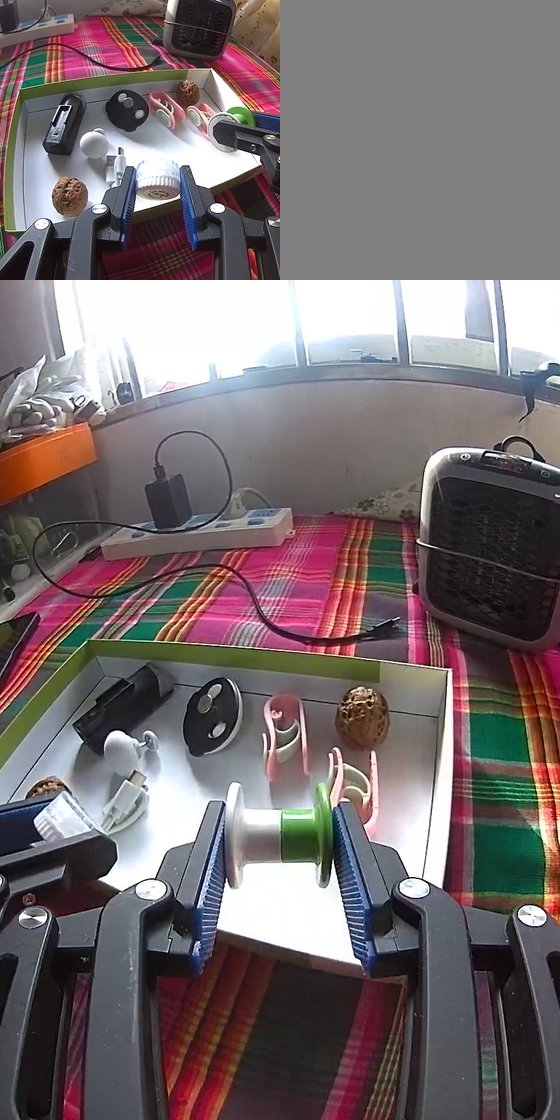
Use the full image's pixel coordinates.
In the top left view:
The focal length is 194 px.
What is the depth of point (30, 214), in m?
0.119
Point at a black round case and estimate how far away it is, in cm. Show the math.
Location: (127, 110)
Endpoints: (113, 124), (141, 96)
Apparent size = √((141 − 113)² + (124 − 96)²) = 40 px
Physical size ≈ 4.1 cm
Depth = focal length × physical size / apparent size = 194 × 4.1 / 40 = 19.9 cm
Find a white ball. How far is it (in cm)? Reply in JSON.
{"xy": [94, 144], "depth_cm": 15.6}
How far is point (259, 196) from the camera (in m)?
0.168
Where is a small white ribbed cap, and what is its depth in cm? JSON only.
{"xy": [157, 183], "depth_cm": 10.2}
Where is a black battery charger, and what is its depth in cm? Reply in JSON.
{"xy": [64, 125], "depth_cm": 16.2}
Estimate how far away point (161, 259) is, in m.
0.119
